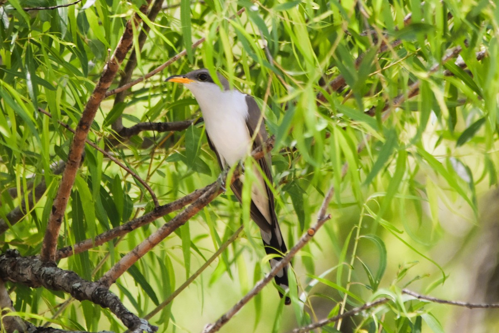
In this photo, of point 492,258 and the bird, the more distant one is point 492,258.
Point 198,87 sits 0.95 m from the camera.
Relative to the camera, point 32,0 sits at a depth of 0.73 m.
Measured from the camera, point 56,283 is 0.75 m away.
